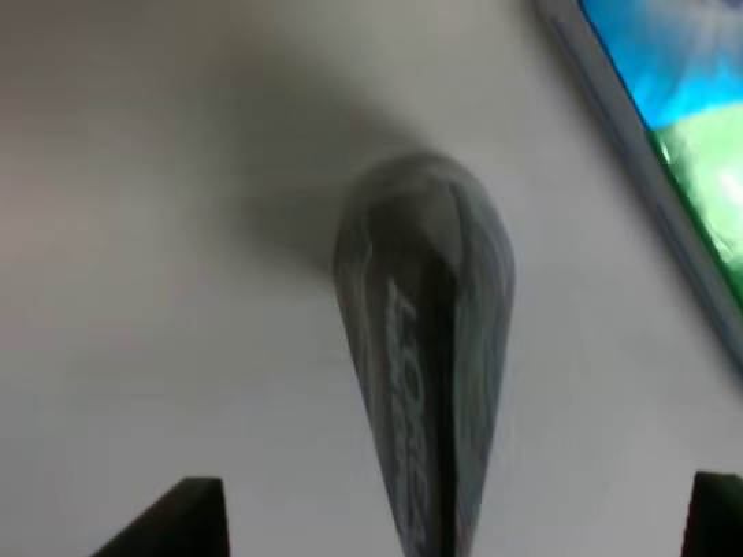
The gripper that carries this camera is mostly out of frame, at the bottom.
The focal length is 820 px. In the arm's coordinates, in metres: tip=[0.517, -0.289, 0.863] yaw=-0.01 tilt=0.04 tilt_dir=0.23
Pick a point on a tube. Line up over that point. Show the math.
Tube: pixel (431, 396)
Where the gripper would land: (459, 482)
Error right in the image ~ -0.004 m
Error up in the image ~ 0.016 m
Image right, in the arm's axes = (cos(yaw), sin(yaw)) = (cos(-0.01), sin(-0.01)) = (1.000, -0.010)
Image up, in the arm's axes = (-sin(yaw), cos(yaw)) = (0.010, 1.000)
Move = error right * image right + error up * image up = -0.004 * (1.000, -0.010) + 0.016 * (0.010, 1.000) = (-0.004, 0.016) m
New position = tip + move = (0.517, -0.289) + (-0.004, 0.016) = (0.513, -0.273) m
Length of the move = sqrt((-0.004)**2 + 0.016**2) = 0.016 m
Lined up before the move (within 0.02 m)? 0.016 < 0.02, so yes
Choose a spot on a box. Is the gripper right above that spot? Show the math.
Box: pixel (738, 192)
Where the gripper would land: (459, 482)
Error right in the image ~ 0.074 m
Error up in the image ~ 0.029 m
Image right, in the arm's axes = (cos(yaw), sin(yaw)) = (cos(-0.01), sin(-0.01)) = (1.000, -0.010)
Image up, in the arm's axes = (-sin(yaw), cos(yaw)) = (0.010, 1.000)
Move = error right * image right + error up * image up = 0.074 * (1.000, -0.010) + 0.029 * (0.010, 1.000) = (0.074, 0.028) m
New position = tip + move = (0.517, -0.289) + (0.074, 0.028) = (0.591, -0.261) m
Length of the move = sqrt(0.074**2 + 0.028**2) = 0.079 m
Lined up (within 0.02 m)? 0.079 >= 0.02, so no
